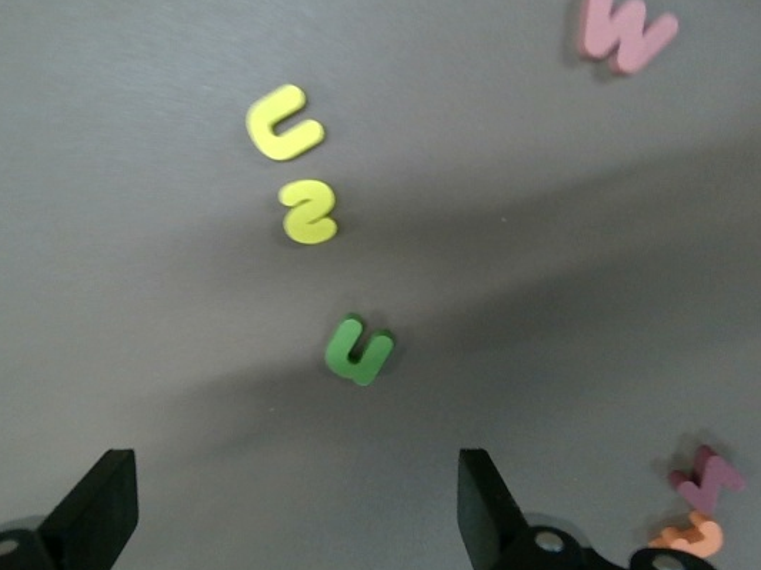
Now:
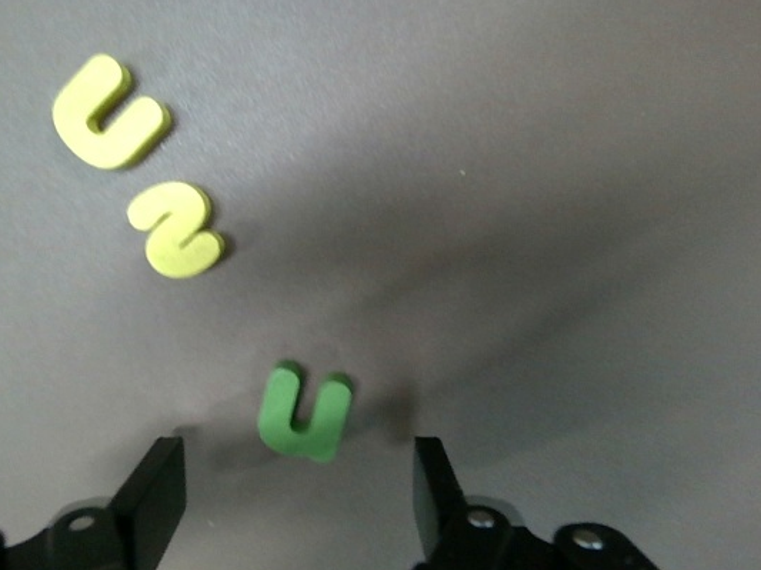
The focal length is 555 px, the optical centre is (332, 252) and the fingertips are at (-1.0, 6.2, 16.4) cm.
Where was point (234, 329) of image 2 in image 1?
[327, 284]
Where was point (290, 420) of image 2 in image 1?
[348, 353]
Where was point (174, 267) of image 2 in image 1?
[301, 235]
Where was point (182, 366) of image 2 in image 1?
[284, 301]
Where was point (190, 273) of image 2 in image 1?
[310, 241]
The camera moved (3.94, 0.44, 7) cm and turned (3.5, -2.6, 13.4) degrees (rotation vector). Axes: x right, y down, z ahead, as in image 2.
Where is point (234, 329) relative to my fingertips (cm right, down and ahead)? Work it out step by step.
In image 1: (327, 284)
Lens distortion: small
Without the rotation = (327, 284) rotated by (-3.5, 2.6, -13.4) degrees = (364, 315)
Disparity in x = 364 − 234 = 130 px
Pixels from centre = 364 − 332 = 32 px
Depth = (focal length × move right − pixels from centre × move ahead) / disparity = (555 × 3.94 − 32 × 7) / 130 = (2186.7 − 224) / 130 = 1962.7 / 130 = 15.1 cm
Right of the camera = (x − centre x) × depth / focal length = (234 − 332) × 15.1 / 555 = -2.7 cm
Down from the camera = (y − centre y) × depth / focal length = (329 − 252) × 15.1 / 555 = 2.1 cm
Offset = (right, down, depth) − fingertips = (-2.7, 2.1, 15.1) − (-1.0, 6.2, 16.4) = (-1.7, -4.1, -1.3) cm
Between the fingers? no
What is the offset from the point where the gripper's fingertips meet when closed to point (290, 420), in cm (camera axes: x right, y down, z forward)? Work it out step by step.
In image 1: (348, 353)
Lens distortion: small
Without the rotation = (348, 353) rotated by (-3.5, 2.6, -13.4) degrees = (401, 379)
Disparity in x = 401 − 290 = 111 px
Pixels from centre = 401 − 332 = 69 px
Depth = (focal length × move right − pixels from centre × move ahead) / disparity = (555 × 3.94 − 69 × 7) / 111 = (2186.7 − 483) / 111 = 1703.7 / 111 = 15.3 cm
Right of the camera = (x − centre x) × depth / focal length = (290 − 332) × 15.3 / 555 = -1.2 cm
Down from the camera = (y − centre y) × depth / focal length = (420 − 252) × 15.3 / 555 = 4.6 cm
Offset = (right, down, depth) − fingertips = (-1.2, 4.6, 15.3) − (-1.0, 6.2, 16.4) = (-0.2, -1.6, -1.1) cm
Between the fingers? maybe
